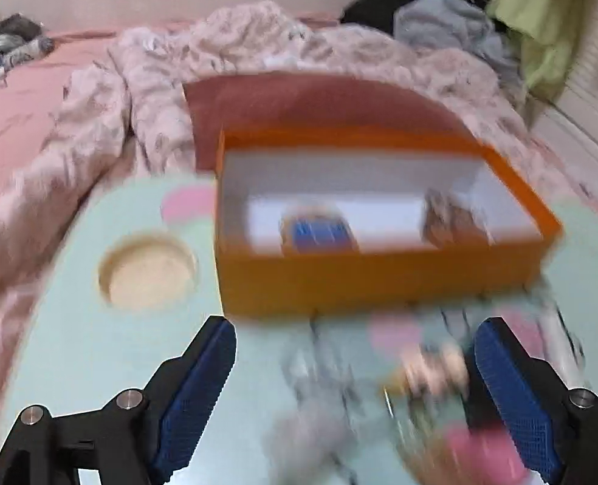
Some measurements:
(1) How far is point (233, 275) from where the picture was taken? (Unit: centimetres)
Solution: About 19.9 centimetres.
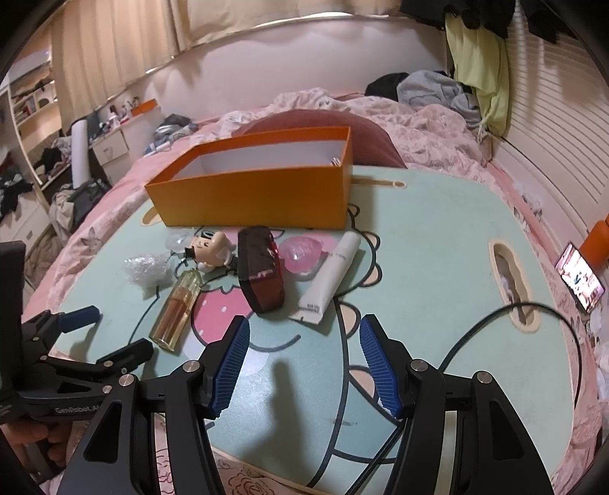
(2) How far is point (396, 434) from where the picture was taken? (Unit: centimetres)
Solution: About 9.5 centimetres.
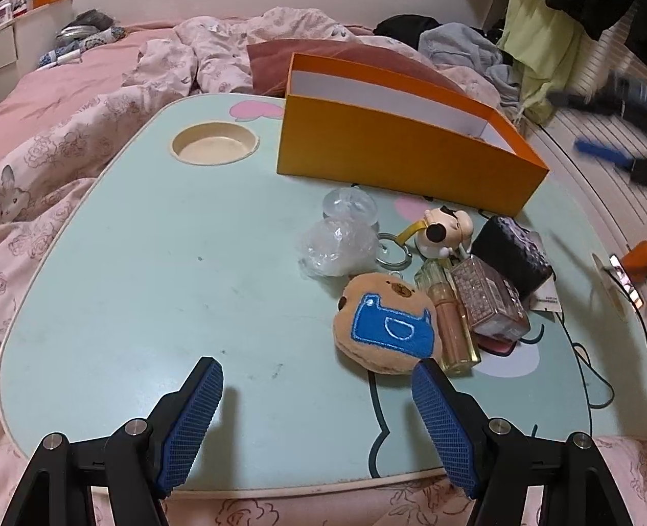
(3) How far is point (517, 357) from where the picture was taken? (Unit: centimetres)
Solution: About 17.1 centimetres.
